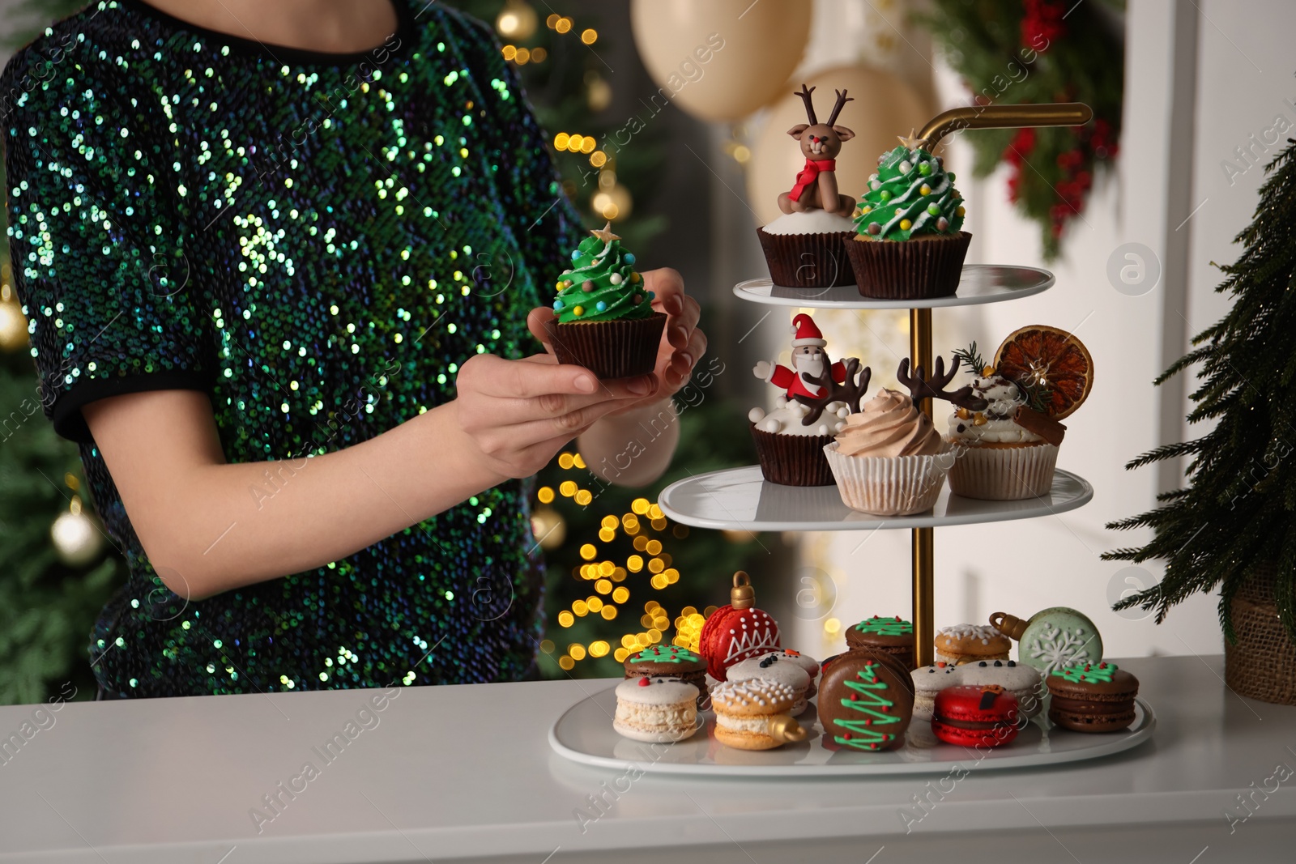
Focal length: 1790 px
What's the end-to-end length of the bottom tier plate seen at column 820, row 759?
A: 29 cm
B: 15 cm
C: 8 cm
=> A: 29 cm
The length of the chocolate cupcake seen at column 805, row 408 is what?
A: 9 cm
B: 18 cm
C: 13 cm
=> A: 9 cm
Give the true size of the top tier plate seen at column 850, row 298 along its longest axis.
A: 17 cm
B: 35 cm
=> A: 17 cm
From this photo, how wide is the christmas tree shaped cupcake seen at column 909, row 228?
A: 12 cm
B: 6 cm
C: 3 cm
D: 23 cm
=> B: 6 cm
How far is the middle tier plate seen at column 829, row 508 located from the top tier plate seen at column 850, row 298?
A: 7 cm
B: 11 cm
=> B: 11 cm
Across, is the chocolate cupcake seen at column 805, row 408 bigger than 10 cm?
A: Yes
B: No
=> B: No
